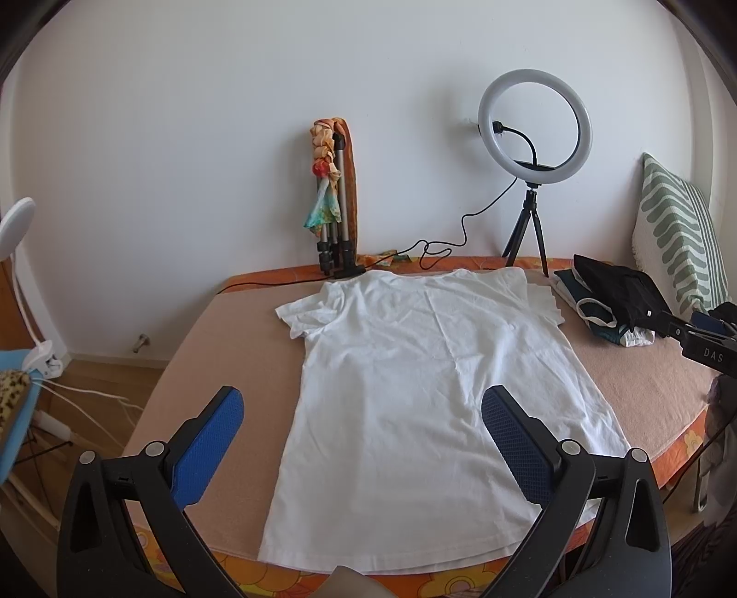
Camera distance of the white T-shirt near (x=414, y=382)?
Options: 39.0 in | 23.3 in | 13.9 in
13.9 in

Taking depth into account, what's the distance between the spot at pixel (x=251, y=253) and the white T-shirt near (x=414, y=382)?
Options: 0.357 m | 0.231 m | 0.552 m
0.552 m

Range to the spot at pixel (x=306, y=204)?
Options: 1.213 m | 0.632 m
0.632 m

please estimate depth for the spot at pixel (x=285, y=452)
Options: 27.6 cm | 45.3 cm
27.6 cm

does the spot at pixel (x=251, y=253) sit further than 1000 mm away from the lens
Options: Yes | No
No

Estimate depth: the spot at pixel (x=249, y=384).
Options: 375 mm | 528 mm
375 mm

